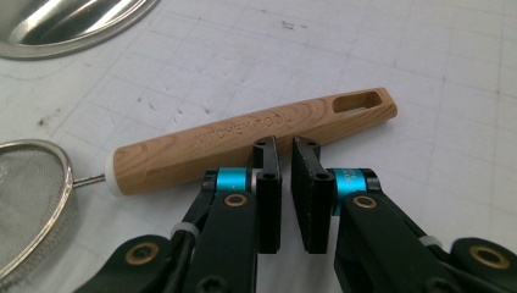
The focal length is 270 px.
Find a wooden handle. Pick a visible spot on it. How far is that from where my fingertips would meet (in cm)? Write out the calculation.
Where the fingertips would meet: pixel (281, 164), depth: about 11.4 cm
Wooden handle: pixel (167, 161), depth: about 10.0 cm
Forward = object depth - fingertip depth = 10.0 - 11.4 = -1.4 cm
Right of the fingertips: about -4.4 cm
Down from the fingertips: about -0.2 cm
Distance = sqrt(forward^2 + right^2 + down^2) = sqrt((-1.4)^2 + (-4.4)^2 + (-0.2)^2) = 4.6 cm
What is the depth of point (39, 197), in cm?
12.0
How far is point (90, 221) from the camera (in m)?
0.113
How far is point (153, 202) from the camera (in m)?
0.115
